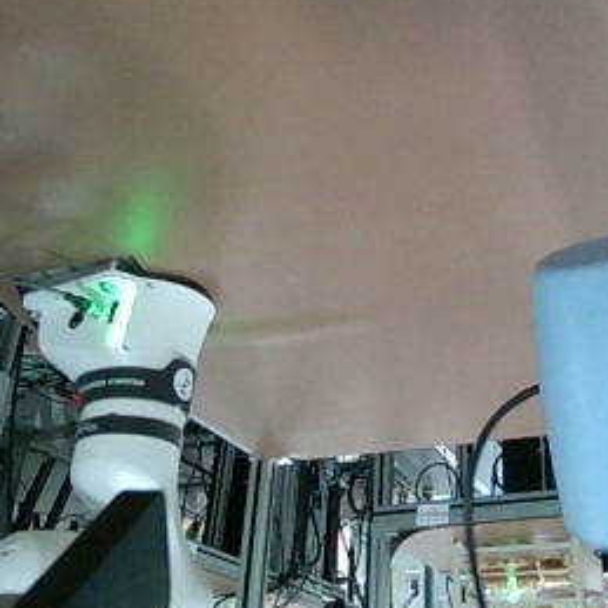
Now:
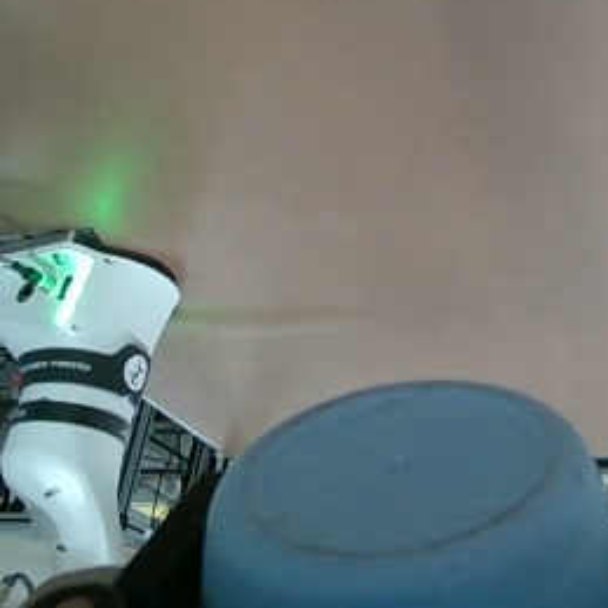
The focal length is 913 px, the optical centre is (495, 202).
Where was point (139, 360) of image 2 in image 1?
[186, 372]
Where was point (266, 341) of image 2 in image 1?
[295, 346]
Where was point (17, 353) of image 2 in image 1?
[74, 375]
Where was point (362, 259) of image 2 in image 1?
[381, 263]
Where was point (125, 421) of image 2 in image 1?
[179, 429]
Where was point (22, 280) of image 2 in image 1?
[73, 308]
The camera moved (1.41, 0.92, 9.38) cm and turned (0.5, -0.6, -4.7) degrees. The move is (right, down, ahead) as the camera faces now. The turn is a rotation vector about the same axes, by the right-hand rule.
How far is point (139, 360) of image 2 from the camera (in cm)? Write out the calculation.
Match in image 1: (186, 372)
Lens distortion: small
Corrected for the turn = (186, 372) rotated by (-0.5, 0.6, 4.7) degrees = (183, 354)
Disparity in x = 183 - 139 = 44 px
Pixels from centre = 183 - 495 = -312 px
Depth = (focal length · move right - pixels from centre · move ahead) / disparity = (913 · 1.41 - (-312) · 9.38) / 44 = (1287.33 - (-2926.56)) / 44 = 4213.89 / 44 = 95.8 cm
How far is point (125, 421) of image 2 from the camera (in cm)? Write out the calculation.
Match in image 1: (179, 429)
Lens distortion: small
Corrected for the turn = (179, 429) rotated by (-0.5, 0.6, 4.7) degrees = (171, 410)
Disparity in x = 171 - 125 = 46 px
Pixels from centre = 171 - 495 = -324 px
Depth = (focal length · move right - pixels from centre · move ahead) / disparity = (913 · 1.41 - (-324) · 9.38) / 46 = (1287.33 - (-3039.12)) / 46 = 4326.45 / 46 = 94.1 cm
